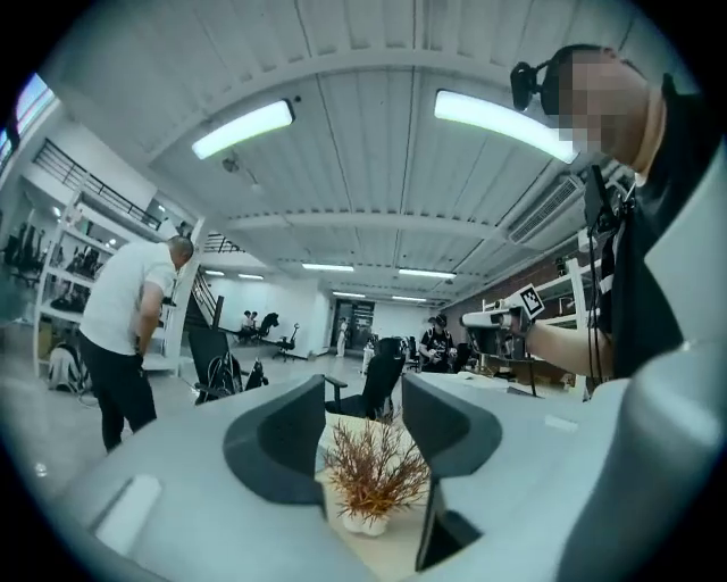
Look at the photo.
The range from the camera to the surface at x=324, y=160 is 164.6 centimeters.
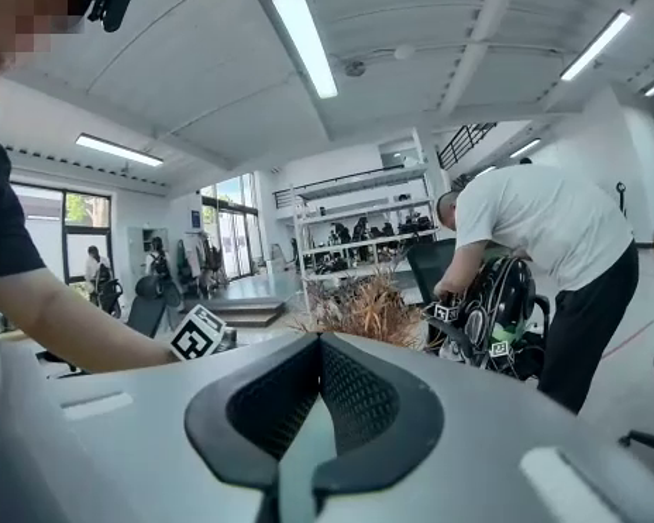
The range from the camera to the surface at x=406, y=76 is 191.4 centimeters.
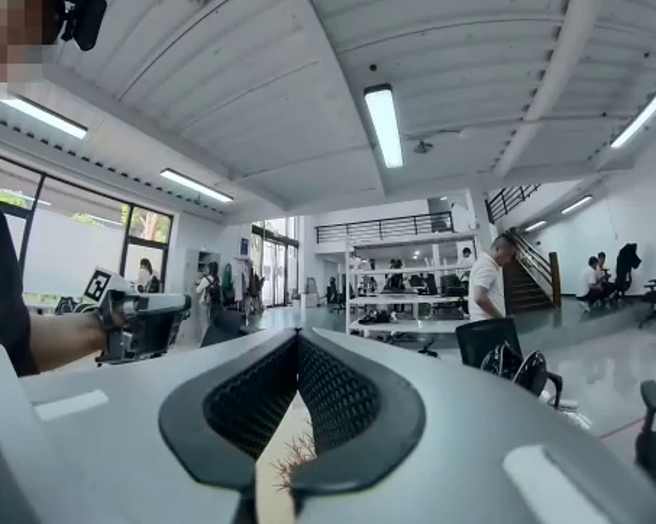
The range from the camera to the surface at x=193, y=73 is 112.7 centimeters.
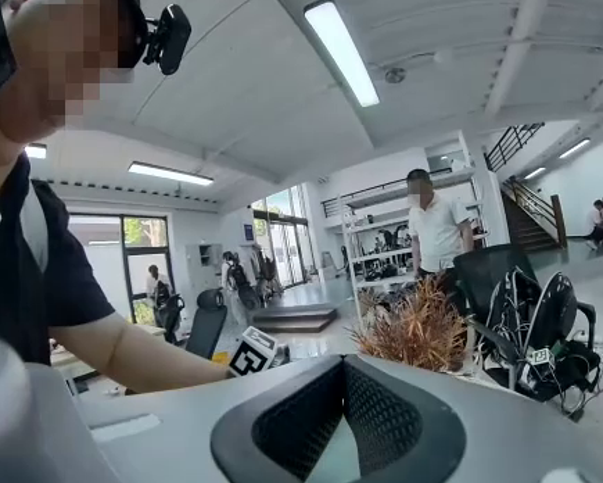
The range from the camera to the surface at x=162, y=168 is 244.4 centimeters.
